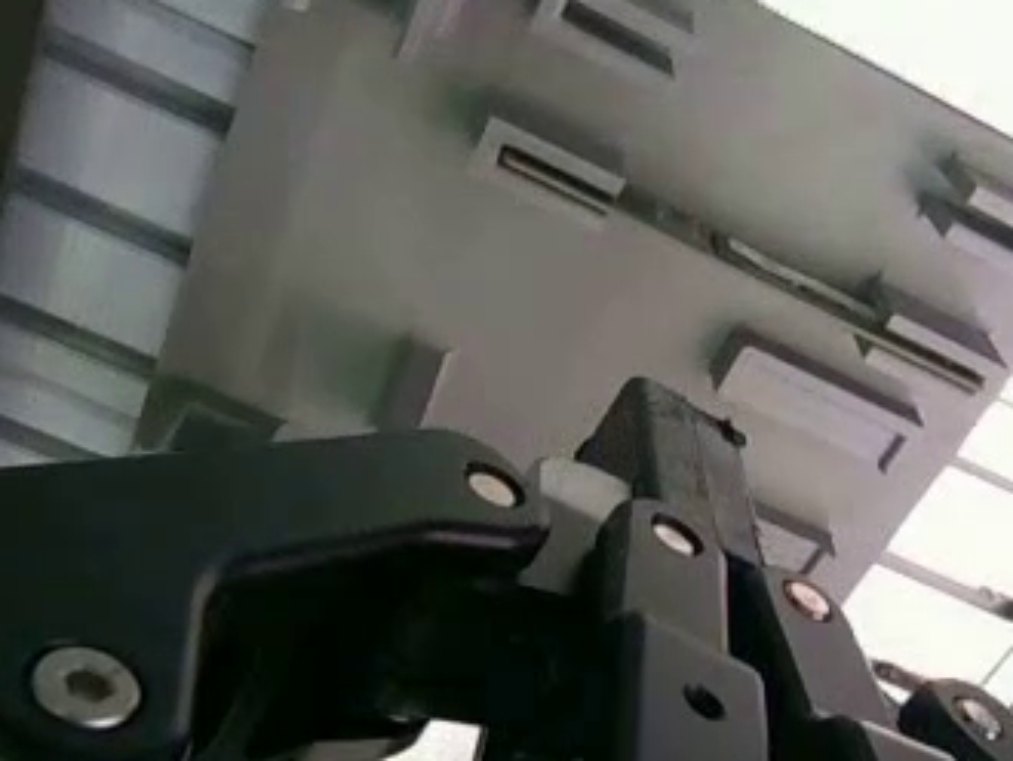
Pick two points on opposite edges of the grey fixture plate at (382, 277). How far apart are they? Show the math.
Physical size ≈ 21.5 cm
Edge pixels: (246, 79), (962, 437)
Size in pixels = √((962 − 246)² + (437 − 79)²) = 801 px
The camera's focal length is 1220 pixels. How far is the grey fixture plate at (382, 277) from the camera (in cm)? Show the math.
Depth = focal length × physical size / size in pixels = 1220 × 21.5 / 801 = 32.7 cm
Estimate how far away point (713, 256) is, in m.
0.320
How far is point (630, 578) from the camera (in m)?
0.112
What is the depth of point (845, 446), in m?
0.340
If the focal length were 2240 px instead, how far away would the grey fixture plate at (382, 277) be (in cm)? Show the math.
Depth = focal length × physical size / size in pixels = 2240 × 21.5 / 801 = 60.1 cm
